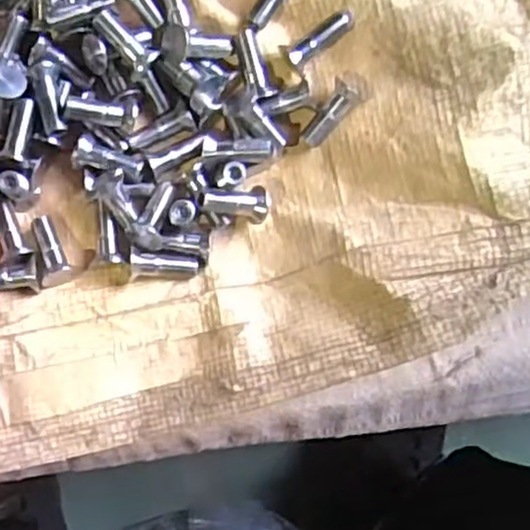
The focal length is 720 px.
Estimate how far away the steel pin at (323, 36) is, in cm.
36.1
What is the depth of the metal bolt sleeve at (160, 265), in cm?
36.1
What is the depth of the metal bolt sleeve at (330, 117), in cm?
36.8
